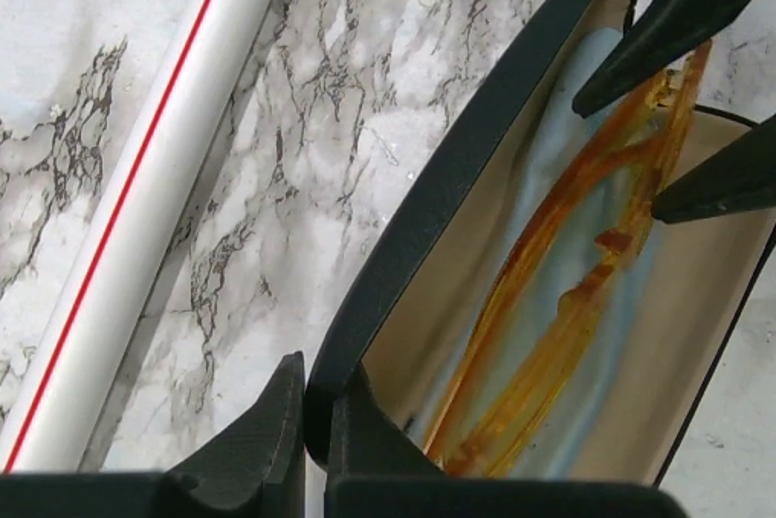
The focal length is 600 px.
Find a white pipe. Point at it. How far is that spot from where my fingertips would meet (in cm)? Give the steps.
Where the fingertips would meet: at (327, 370), depth ≈ 14.9 cm
White pipe: at (49, 425), depth ≈ 18.0 cm
Ahead = object depth − fingertip depth = 18.0 − 14.9 = 3.1 cm
Right of the fingertips ≈ -8.6 cm
Down from the fingertips ≈ 2.1 cm
Distance = √(ahead² + right² + down²) = √(3.1² + (-8.6)² + 2.1²) = 9.4 cm
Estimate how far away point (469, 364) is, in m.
0.166
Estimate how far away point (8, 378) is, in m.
0.211
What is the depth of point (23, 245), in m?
0.220
